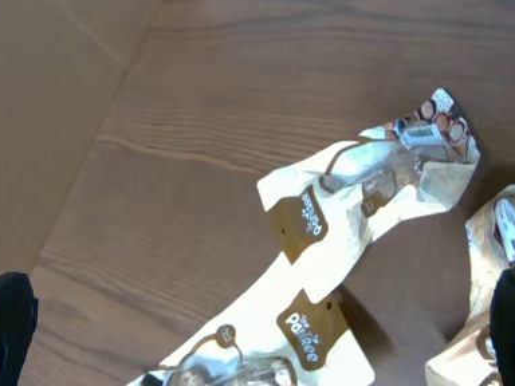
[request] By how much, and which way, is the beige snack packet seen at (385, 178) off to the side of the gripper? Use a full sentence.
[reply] Centering the tool tip on the beige snack packet seen at (385, 178) calls for a sideways translation of 13.7 centimeters to the right.
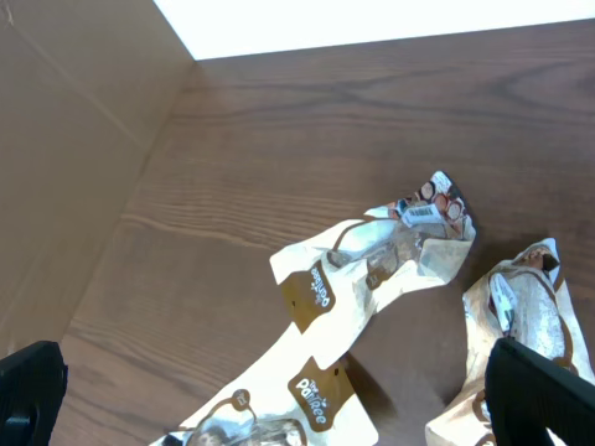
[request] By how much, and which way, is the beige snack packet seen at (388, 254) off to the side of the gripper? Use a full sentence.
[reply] Centering the tool tip on the beige snack packet seen at (388, 254) calls for a sideways translation of 13.8 centimeters to the right.
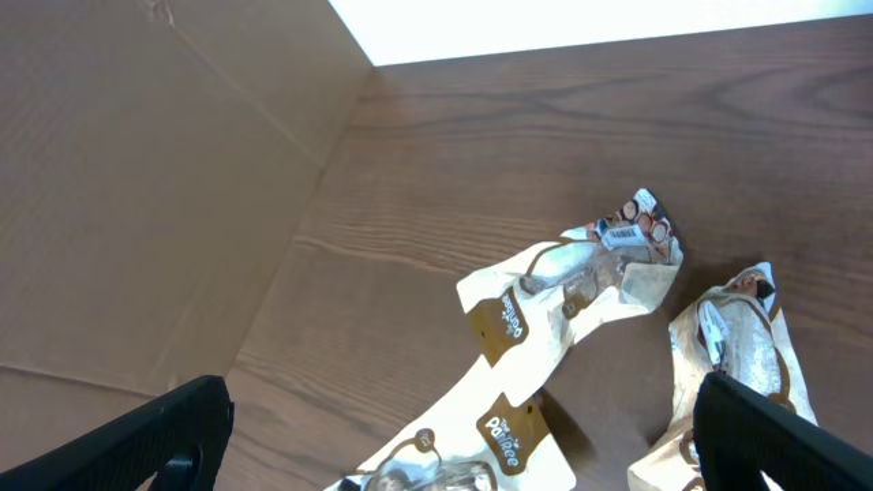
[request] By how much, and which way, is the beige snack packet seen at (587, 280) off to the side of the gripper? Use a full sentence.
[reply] Centering the tool tip on the beige snack packet seen at (587, 280) calls for a sideways translation of 13.8 centimeters to the right.
